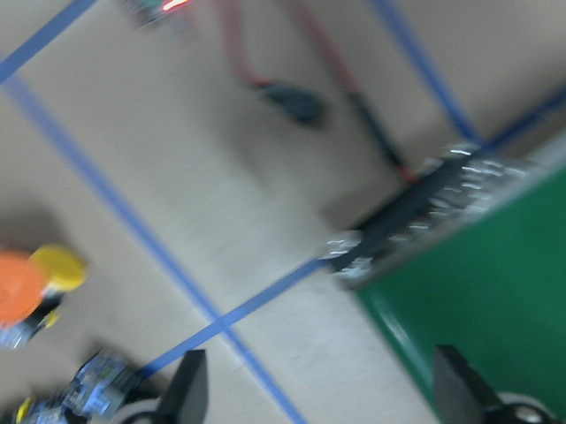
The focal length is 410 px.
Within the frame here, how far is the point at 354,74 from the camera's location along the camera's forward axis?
11.24 inches

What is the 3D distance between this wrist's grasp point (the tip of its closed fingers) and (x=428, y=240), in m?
0.113

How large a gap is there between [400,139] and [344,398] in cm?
21.7

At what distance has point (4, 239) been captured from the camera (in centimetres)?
31.2

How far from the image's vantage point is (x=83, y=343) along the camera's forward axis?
0.333 metres

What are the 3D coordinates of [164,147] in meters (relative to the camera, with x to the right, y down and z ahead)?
(-0.088, -0.048, 0.296)

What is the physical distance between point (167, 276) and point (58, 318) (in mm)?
97

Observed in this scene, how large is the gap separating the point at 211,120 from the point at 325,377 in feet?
0.737

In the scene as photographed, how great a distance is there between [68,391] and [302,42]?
0.308 m

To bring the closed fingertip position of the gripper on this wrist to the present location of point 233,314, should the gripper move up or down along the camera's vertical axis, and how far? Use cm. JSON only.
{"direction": "down", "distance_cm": 2.3}

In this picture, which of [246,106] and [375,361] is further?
[375,361]

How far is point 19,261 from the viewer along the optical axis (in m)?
0.258

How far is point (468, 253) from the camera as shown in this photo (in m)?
0.240

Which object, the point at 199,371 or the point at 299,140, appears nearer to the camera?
the point at 199,371

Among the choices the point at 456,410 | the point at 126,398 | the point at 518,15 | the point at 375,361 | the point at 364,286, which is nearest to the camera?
the point at 456,410

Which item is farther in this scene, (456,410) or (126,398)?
(126,398)

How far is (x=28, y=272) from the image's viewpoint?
0.262 m

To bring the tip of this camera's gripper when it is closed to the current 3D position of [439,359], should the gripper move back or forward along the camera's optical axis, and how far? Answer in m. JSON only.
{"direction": "back", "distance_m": 0.021}

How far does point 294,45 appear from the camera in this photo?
11.07 inches

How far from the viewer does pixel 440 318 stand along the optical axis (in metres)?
0.249

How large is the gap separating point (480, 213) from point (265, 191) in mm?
145

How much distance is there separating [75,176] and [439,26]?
279 millimetres

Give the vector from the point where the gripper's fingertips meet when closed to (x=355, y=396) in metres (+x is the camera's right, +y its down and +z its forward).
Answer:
(0.046, 0.096, 0.183)

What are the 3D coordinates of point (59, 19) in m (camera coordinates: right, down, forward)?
(-0.153, -0.131, 0.276)

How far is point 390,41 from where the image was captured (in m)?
0.281

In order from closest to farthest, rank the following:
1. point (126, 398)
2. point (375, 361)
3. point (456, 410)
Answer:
point (456, 410), point (126, 398), point (375, 361)

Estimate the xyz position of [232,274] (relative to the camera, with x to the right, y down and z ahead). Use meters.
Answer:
(-0.041, 0.047, 0.319)
